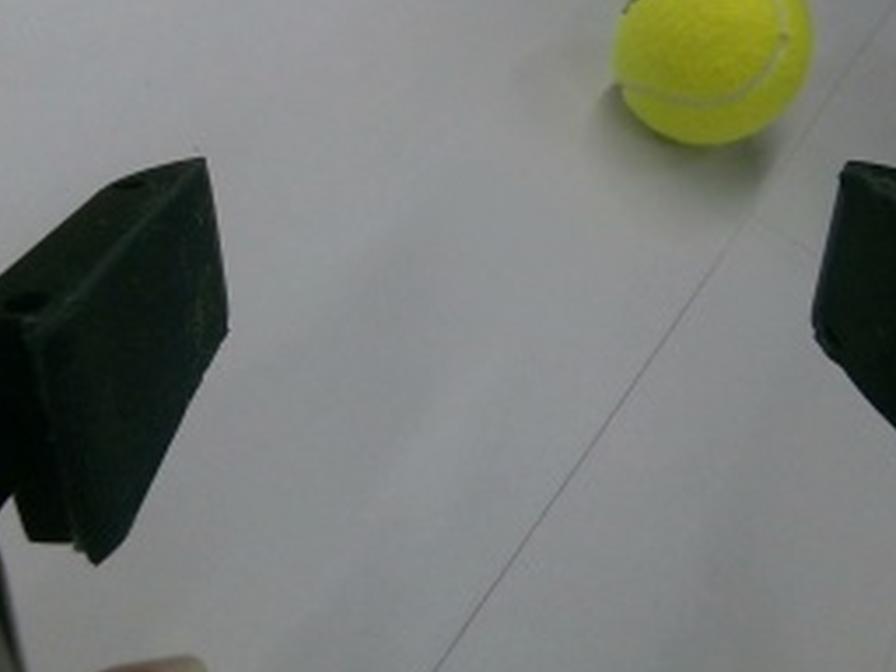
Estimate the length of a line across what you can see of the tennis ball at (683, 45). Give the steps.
True size ≈ 6.3 cm
Edges: (614, 45), (810, 45)
Apparent size = 810 - 614 = 196 px
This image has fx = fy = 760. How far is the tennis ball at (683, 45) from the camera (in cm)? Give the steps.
Distance = focal length × true size / apparent size = 760 × 6.3 / 196 = 24.4 cm
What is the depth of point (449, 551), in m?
0.191
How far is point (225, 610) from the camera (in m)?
0.174
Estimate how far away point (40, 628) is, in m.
0.166
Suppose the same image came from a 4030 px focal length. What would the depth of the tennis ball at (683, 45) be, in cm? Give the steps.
Distance = focal length × true size / apparent size = 4030 × 6.3 / 196 = 129.5 cm
